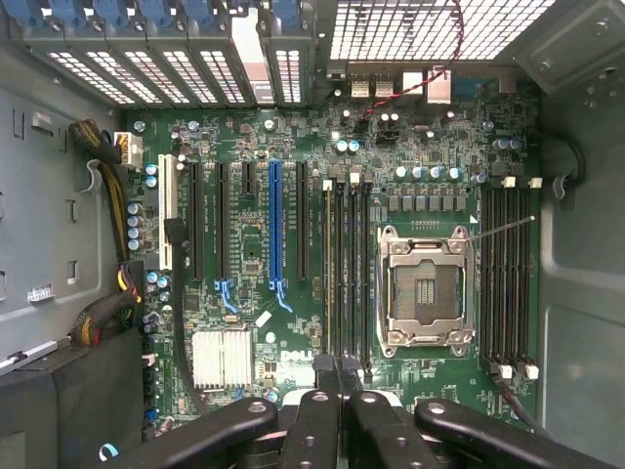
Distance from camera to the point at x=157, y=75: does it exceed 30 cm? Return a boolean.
false
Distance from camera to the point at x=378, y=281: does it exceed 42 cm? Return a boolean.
false
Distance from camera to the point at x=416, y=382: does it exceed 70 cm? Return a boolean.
false
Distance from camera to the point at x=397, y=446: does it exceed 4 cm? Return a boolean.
true
